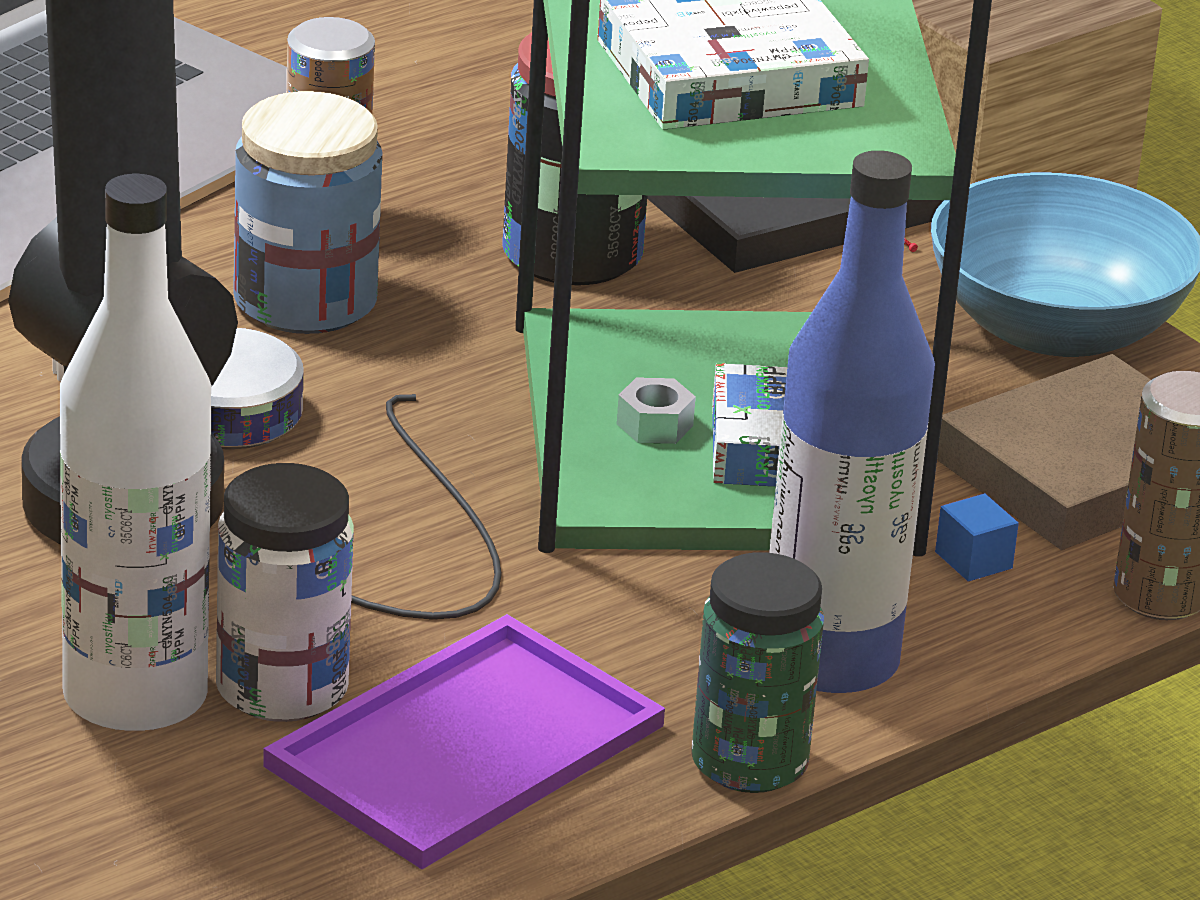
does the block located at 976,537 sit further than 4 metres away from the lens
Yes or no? no
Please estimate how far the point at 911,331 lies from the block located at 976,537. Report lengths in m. 0.21 metres
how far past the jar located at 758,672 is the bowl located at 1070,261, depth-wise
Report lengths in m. 0.50 metres
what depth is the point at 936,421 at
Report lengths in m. 2.39 metres
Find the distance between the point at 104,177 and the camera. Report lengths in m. 2.28 metres
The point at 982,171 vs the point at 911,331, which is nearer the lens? the point at 911,331
